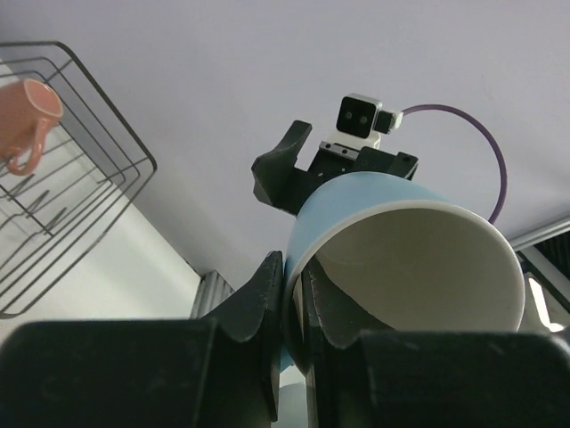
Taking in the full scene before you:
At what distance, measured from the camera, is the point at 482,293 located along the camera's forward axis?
135 millimetres

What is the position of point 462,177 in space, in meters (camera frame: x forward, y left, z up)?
(0.770, -0.385, 0.081)

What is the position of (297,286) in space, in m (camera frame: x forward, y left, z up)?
(0.121, -0.003, -0.025)

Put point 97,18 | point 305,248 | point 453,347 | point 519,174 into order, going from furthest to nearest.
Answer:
point 519,174
point 97,18
point 305,248
point 453,347

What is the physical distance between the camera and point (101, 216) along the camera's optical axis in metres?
0.620

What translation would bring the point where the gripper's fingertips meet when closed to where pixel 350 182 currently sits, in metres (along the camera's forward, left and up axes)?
(0.011, -0.027, 0.034)

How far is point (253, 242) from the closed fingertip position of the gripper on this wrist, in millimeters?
715

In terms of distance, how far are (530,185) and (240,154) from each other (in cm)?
65.5

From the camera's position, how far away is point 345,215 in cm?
11.8

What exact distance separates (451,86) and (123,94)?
636 millimetres

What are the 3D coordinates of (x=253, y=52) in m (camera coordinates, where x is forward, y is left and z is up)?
(0.631, 0.066, 0.295)

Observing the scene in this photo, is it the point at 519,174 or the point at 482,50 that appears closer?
the point at 482,50

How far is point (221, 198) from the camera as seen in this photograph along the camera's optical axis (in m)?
0.789

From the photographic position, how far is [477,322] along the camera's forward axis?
135 mm

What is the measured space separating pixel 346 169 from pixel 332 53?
0.344m

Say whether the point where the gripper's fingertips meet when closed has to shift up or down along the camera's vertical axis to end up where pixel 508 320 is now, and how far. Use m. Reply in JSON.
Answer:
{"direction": "down", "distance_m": 0.019}

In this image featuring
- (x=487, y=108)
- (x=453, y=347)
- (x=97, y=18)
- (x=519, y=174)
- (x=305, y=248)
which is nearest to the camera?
(x=453, y=347)

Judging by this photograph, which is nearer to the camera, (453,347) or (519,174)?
(453,347)

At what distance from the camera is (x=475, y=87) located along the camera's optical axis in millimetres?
668

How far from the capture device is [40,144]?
44.5 centimetres

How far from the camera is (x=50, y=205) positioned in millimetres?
530

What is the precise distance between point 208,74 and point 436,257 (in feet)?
1.989

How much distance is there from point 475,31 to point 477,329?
74.4 cm

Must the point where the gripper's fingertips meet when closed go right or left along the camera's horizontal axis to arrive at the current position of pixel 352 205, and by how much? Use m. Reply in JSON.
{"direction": "right", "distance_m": 0.021}

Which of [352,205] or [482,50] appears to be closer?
[352,205]

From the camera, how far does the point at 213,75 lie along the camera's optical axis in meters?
0.651

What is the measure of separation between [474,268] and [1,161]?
54.2 cm
